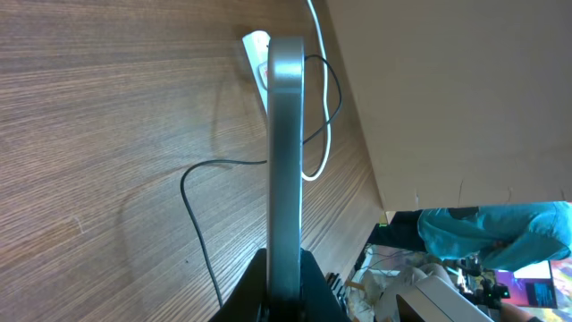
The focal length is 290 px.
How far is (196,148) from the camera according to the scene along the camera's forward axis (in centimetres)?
40.6

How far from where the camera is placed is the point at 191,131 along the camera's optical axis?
1.327 feet

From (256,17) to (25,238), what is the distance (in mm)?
491

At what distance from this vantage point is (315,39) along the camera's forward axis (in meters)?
0.728

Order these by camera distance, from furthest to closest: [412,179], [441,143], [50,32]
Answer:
1. [412,179]
2. [441,143]
3. [50,32]

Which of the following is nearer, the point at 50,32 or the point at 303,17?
the point at 50,32

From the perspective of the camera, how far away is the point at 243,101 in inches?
19.48

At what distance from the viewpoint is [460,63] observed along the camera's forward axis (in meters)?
0.694

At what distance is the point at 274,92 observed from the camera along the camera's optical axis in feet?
0.218

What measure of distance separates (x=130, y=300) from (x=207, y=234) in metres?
0.118

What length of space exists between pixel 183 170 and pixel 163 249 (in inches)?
4.01

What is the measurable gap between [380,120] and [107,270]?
749 millimetres

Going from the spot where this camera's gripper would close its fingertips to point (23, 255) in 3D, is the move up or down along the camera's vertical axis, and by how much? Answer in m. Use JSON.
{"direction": "down", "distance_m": 0.048}

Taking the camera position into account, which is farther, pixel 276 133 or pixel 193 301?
pixel 193 301

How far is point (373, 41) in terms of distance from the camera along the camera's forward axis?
2.552ft

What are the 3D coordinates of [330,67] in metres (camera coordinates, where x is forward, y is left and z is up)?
(0.756, -0.114, 0.246)

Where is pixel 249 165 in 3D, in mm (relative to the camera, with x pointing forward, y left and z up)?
(486, 62, -5)

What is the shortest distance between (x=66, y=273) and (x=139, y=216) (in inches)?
3.30

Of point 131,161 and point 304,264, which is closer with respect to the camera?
point 304,264

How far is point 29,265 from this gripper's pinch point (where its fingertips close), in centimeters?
28.1

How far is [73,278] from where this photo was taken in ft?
0.904

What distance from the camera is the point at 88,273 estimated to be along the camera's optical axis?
0.286m

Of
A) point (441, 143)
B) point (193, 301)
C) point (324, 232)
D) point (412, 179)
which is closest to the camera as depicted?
point (193, 301)

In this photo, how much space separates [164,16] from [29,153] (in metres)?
0.241

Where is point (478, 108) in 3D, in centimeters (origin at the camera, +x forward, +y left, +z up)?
(70.8, -47.3, 13.1)

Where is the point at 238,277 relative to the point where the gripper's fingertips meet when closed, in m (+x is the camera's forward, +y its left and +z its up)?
(0.341, 0.072, -0.141)

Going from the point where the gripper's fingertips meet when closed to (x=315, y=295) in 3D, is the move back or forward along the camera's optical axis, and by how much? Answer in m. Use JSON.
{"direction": "back", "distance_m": 0.031}
